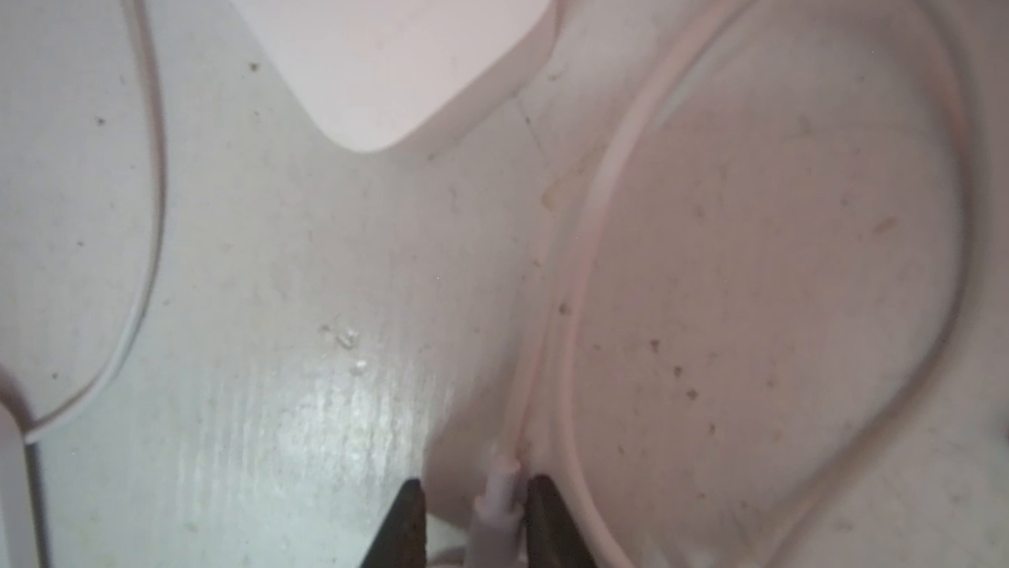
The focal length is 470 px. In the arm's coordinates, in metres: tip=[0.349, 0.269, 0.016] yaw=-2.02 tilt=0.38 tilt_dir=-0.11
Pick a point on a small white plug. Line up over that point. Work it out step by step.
Small white plug: at (493, 532)
Spot straight below the gripper: (484, 501)
Offset right in the picture ~ 0.003 m
Offset up in the picture ~ -0.005 m
Picture right, in the arm's axes = (cos(yaw), sin(yaw)) = (cos(-2.02), sin(-2.02)) = (-0.434, -0.901)
Picture up, in the arm's axes = (-sin(yaw), cos(yaw)) = (0.901, -0.434)
Move = offset right * picture right + offset up * picture up = 0.003 * (-0.434, -0.901) + (-0.005) * (0.901, -0.434) = (-0.006, -0.001) m
Target = tip + move = (0.349, 0.269) + (-0.006, -0.001) = (0.343, 0.268) m
Length of the move = sqrt((-0.006)**2 + (-0.001)**2) = 0.006 m
Lined up before the move (within 0.02 m)? 0.006 < 0.02, so yes
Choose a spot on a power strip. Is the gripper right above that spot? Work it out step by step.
Power strip: at (399, 19)
Spot straight below the gripper: (484, 501)
Offset right in the picture ~ -0.010 m
Offset up in the picture ~ 0.082 m
Picture right, in the arm's axes = (cos(yaw), sin(yaw)) = (cos(-2.02), sin(-2.02)) = (-0.434, -0.901)
Picture up, in the arm's axes = (-sin(yaw), cos(yaw)) = (0.901, -0.434)
Move = offset right * picture right + offset up * picture up = -0.010 * (-0.434, -0.901) + 0.082 * (0.901, -0.434) = (0.078, -0.027) m
Target = tip + move = (0.349, 0.269) + (0.078, -0.027) = (0.427, 0.242) m
Length of the move = sqrt(0.078**2 + (-0.027)**2) = 0.083 m
Lined up (within 0.02 m)? 0.083 >= 0.02, so no
